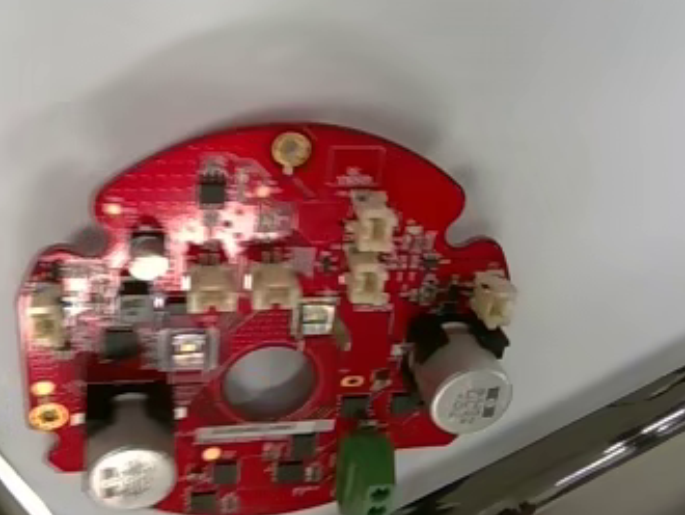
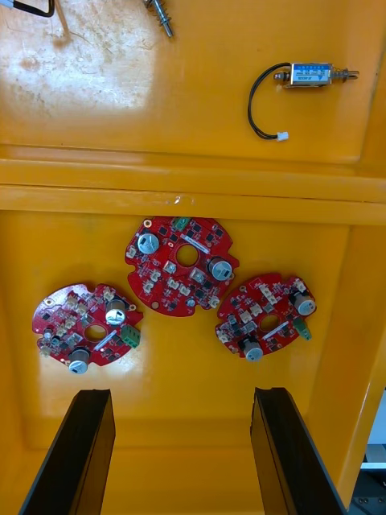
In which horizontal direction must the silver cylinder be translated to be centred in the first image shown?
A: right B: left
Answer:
A: right
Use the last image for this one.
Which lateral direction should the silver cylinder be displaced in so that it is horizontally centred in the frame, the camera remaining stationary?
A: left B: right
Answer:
B: right
